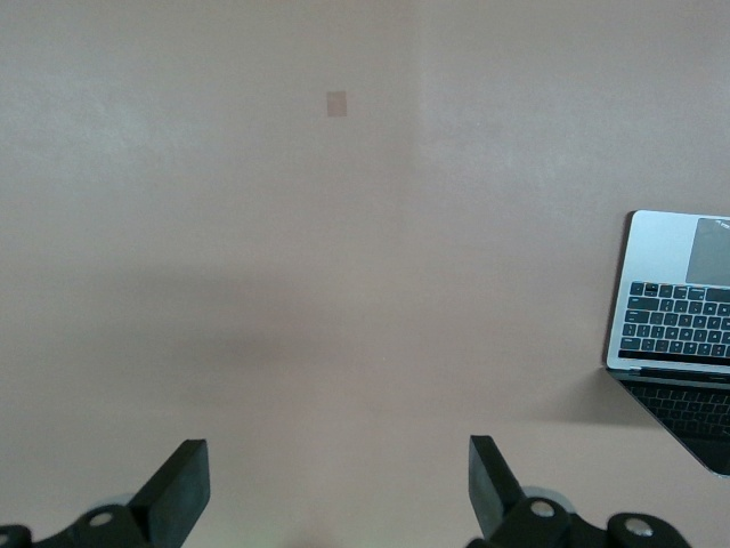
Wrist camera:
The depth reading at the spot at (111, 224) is 22.4 inches.
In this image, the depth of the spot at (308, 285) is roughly 22.9 inches.
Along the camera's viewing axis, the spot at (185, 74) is 21.2 inches out.
